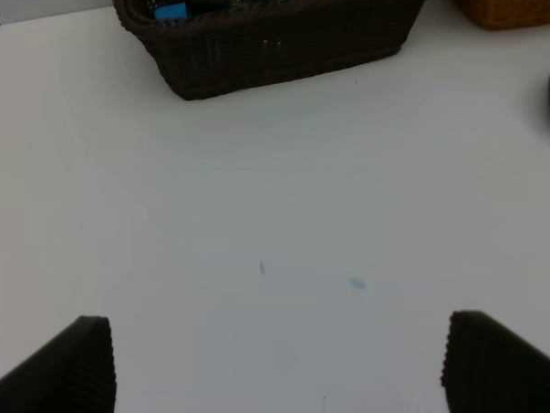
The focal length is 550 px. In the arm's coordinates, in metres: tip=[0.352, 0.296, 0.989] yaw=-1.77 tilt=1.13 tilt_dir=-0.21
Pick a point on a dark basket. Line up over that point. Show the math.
Dark basket: pixel (276, 48)
Where the gripper would land: below the picture
Error right in the picture ≈ 0.014 m
Error up in the picture ≈ 0.359 m
Picture right, in the arm's axes = (cos(yaw), sin(yaw)) = (cos(-1.77), sin(-1.77)) = (-0.198, -0.980)
Picture up, in the arm's axes = (-sin(yaw), cos(yaw)) = (0.980, -0.198)
Move = error right × picture right + error up × picture up = 0.014 × (-0.198, -0.980) + 0.359 × (0.980, -0.198) = (0.349, -0.085) m
Target = tip + move = (0.352, 0.296) + (0.349, -0.085) = (0.701, 0.211) m
Distance to move = √(0.349² + (-0.085)²) = 0.359 m
Lined up to begin with (within 0.02 m)? 0.359 ≥ 0.02, so no
